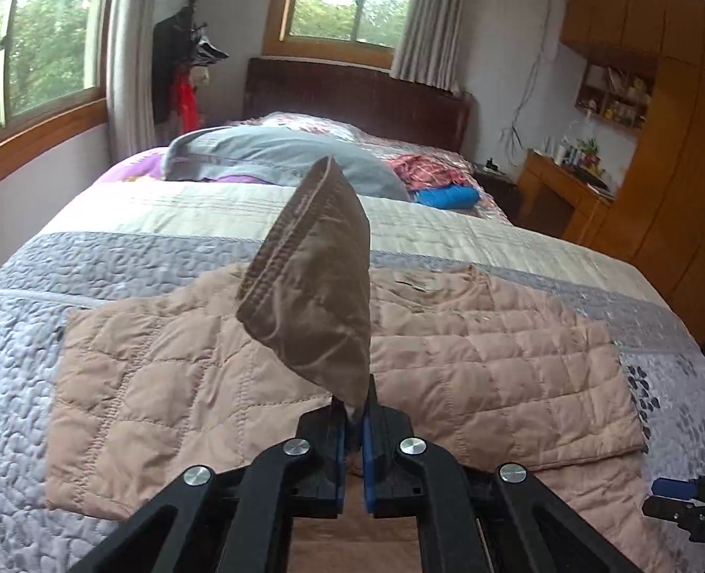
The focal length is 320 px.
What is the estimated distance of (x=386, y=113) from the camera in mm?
2252

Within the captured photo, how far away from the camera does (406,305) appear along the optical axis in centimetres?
34.5

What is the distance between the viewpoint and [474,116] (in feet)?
7.663

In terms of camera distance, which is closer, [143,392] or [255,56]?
[143,392]

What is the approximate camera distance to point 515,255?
1.751ft

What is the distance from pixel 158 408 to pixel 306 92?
2.499m

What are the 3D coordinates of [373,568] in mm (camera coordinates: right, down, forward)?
(13, 172, 141)

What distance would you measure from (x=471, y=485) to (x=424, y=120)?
266.4cm

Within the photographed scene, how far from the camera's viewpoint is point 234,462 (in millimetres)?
172

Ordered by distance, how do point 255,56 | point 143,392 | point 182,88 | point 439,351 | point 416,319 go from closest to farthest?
point 143,392
point 439,351
point 416,319
point 182,88
point 255,56

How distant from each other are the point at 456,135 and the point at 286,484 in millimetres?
2764

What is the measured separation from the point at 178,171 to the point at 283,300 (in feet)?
2.879

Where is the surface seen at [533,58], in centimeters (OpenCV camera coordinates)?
(157.5, -202.1, 196.6)

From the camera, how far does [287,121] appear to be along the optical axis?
1985 mm

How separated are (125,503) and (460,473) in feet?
0.653

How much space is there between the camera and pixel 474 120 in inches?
92.68

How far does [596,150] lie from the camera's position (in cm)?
218.2

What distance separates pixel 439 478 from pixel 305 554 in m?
0.150

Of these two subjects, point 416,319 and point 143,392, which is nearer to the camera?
point 143,392

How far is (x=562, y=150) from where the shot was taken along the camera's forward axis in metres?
2.144

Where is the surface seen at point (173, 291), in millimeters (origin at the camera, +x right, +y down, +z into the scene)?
(-199, 4, 319)

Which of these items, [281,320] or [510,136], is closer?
[281,320]

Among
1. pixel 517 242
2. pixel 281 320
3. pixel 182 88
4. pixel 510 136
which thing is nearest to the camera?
pixel 281 320
